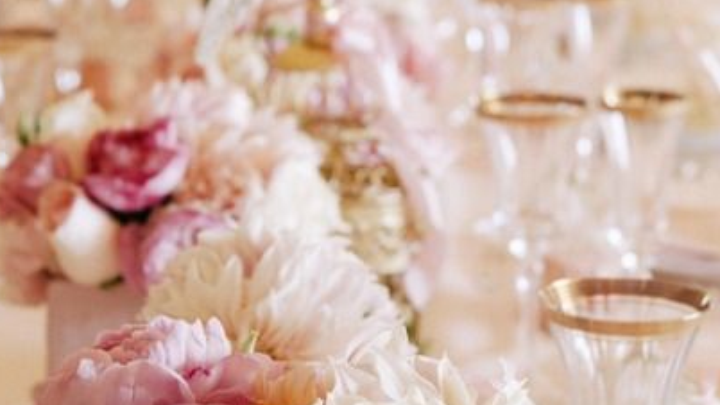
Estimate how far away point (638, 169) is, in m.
1.886
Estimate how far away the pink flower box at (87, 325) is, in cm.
159.7
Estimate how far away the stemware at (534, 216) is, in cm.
176.4
